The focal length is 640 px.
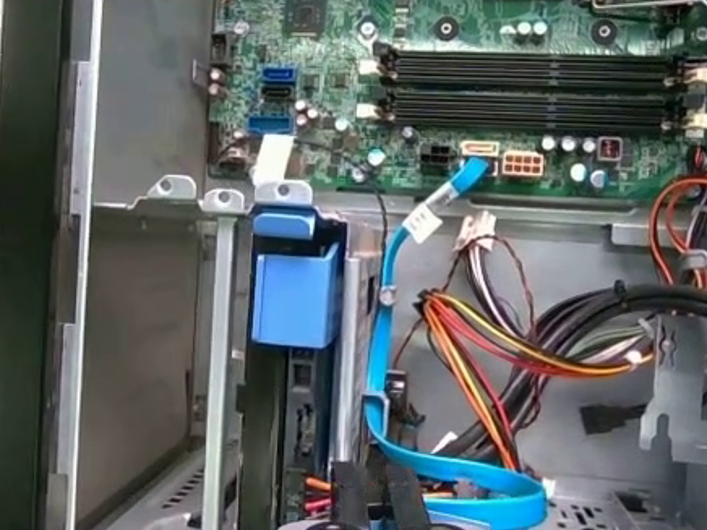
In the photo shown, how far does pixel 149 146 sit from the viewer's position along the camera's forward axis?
27.8 cm

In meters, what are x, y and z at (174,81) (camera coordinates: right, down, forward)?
(-0.084, -0.086, 0.295)

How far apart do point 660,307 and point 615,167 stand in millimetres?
78

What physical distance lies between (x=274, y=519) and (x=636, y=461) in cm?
21.4

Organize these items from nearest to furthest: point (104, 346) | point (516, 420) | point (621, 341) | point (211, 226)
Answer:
point (104, 346), point (516, 420), point (621, 341), point (211, 226)

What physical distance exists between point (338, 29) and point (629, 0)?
0.14 metres

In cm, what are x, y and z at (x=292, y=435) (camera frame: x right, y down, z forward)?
(-1.8, 5.1, 19.3)

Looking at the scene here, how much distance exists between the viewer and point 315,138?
12.80 inches

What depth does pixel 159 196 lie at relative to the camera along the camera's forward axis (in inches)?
7.57

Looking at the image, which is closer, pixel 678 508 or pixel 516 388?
pixel 516 388

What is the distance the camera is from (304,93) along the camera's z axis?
32.5 centimetres

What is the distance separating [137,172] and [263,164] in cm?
5.4

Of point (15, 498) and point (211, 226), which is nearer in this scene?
point (15, 498)

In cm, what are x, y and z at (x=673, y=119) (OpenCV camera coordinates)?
(14.7, -6.7, 29.5)

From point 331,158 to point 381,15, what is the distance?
0.250 ft

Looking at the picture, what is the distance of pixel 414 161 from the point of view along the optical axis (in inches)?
12.60

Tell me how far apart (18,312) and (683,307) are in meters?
0.24

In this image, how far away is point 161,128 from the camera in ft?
0.94

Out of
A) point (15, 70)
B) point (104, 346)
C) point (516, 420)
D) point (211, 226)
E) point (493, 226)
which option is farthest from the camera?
point (211, 226)

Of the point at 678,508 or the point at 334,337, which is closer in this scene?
the point at 334,337

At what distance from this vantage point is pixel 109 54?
0.790 feet

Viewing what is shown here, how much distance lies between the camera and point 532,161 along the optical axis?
307mm

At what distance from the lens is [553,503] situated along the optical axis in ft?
1.05
